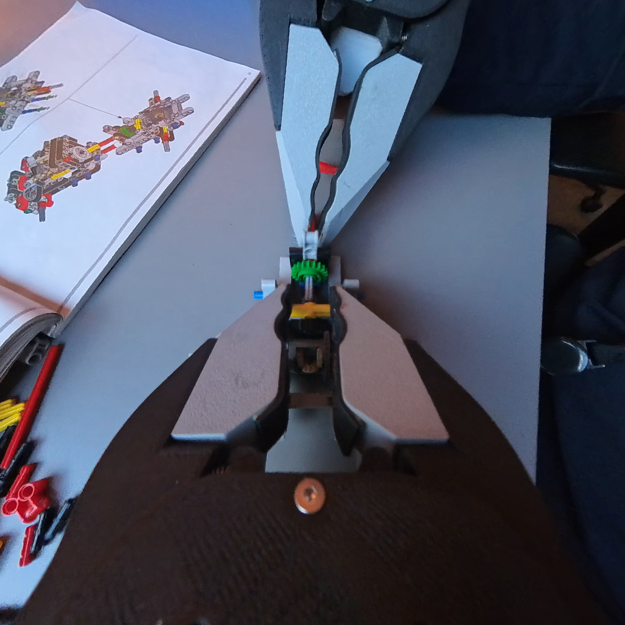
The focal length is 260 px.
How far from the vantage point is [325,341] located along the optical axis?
0.145 meters

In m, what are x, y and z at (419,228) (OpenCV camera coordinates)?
(0.081, -0.064, 0.198)

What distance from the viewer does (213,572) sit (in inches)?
1.61

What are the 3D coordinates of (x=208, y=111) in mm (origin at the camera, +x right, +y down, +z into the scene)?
(-88, -169, 221)

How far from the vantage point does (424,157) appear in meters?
0.221

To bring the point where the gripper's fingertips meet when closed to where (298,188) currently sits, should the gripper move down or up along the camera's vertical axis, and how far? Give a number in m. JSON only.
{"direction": "up", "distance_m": 0.053}

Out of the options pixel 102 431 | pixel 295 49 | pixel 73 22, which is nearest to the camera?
pixel 295 49

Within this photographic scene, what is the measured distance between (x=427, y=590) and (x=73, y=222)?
0.252 metres

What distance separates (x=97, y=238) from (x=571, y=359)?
349 millimetres

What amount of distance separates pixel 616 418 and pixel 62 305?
0.367 m

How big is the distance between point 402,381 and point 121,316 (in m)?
0.173

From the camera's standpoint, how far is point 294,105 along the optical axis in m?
0.129

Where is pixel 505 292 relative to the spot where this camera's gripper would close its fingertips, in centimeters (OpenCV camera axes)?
(13.6, 0.1, 3.2)

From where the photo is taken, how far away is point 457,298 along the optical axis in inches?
7.12

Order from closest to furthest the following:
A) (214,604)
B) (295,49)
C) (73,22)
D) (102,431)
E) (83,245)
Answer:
1. (214,604)
2. (295,49)
3. (102,431)
4. (83,245)
5. (73,22)

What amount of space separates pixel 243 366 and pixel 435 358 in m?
0.131

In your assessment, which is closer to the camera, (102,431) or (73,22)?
(102,431)

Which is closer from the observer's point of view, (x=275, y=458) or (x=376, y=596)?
(x=376, y=596)

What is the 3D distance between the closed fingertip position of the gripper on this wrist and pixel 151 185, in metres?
0.149

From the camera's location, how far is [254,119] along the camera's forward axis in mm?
227

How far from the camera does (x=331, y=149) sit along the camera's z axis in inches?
8.62

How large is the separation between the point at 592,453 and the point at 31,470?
1.134 feet

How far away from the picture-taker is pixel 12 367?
0.153 metres

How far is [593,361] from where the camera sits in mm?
188

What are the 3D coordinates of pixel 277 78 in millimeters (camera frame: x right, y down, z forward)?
(-17, -111, 125)

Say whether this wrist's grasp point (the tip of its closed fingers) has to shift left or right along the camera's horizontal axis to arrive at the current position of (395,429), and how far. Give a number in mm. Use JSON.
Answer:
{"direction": "right", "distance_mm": 21}

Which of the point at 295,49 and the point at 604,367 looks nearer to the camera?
the point at 295,49
